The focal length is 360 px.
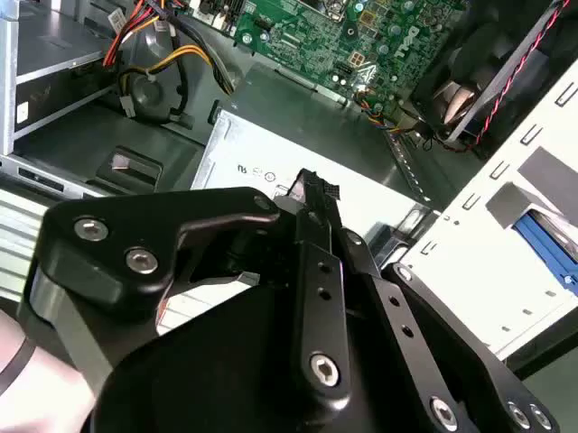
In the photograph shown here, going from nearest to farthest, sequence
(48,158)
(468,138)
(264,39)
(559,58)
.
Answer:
1. (559,58)
2. (468,138)
3. (48,158)
4. (264,39)

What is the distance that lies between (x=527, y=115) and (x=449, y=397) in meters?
0.157

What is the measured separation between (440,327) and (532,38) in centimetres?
14.7

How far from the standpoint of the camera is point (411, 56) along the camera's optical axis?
300 mm

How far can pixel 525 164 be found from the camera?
346 mm

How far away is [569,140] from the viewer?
0.345 metres

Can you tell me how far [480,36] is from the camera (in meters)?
0.210

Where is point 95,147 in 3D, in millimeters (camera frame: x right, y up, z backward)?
(-149, 52, -274)

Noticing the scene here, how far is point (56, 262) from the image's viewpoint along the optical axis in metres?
0.068

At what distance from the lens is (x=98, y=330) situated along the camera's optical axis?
0.217 feet

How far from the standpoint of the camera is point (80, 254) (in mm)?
66

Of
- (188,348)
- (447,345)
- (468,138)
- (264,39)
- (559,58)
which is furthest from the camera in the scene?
(264,39)

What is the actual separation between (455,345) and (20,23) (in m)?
0.331

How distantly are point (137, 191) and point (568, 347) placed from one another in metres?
2.140

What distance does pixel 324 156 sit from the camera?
0.208 m

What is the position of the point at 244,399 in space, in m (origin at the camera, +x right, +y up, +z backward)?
(-0.007, -0.032, -0.061)

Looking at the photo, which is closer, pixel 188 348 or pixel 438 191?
pixel 188 348

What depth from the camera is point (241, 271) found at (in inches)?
4.25

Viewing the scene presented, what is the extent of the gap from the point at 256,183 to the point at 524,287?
0.421m

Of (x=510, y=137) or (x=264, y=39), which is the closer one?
(x=510, y=137)

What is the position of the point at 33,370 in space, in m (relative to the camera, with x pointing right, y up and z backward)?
(-0.275, -0.169, -0.383)

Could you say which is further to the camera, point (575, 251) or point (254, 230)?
point (575, 251)

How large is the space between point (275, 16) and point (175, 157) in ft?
0.482
